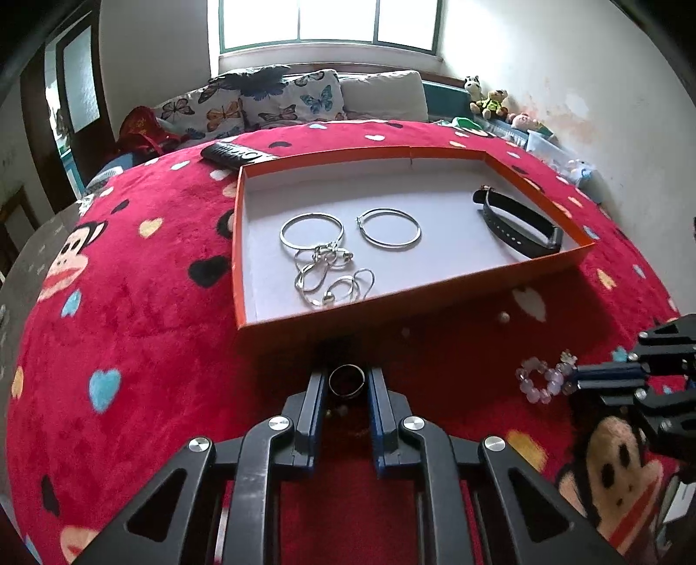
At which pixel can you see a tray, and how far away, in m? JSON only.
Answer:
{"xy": [237, 244], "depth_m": 0.155}

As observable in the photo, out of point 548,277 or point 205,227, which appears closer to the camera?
point 548,277

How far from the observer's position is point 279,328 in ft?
0.395

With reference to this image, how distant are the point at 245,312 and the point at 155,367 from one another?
68 mm

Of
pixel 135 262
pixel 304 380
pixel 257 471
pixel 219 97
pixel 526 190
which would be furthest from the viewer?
pixel 219 97

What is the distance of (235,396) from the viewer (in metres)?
0.121

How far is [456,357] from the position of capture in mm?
136

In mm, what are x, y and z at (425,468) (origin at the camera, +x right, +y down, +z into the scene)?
(20, 44, 59)

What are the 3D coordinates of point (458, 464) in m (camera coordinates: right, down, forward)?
(0.033, 0.048, 0.064)

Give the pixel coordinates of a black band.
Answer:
(518,226)

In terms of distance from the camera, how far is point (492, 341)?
0.469 feet

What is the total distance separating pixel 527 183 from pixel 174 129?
1.614 metres

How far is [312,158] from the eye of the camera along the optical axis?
23.8 centimetres

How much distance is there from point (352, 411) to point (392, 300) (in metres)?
0.057

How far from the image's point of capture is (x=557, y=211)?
0.202 meters

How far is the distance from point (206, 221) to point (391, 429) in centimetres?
22.7

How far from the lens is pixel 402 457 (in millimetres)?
69

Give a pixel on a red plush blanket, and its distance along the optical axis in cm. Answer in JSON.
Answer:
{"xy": [131, 313], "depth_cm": 14.7}

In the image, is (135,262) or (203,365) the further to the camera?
(135,262)

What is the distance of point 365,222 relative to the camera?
207 millimetres
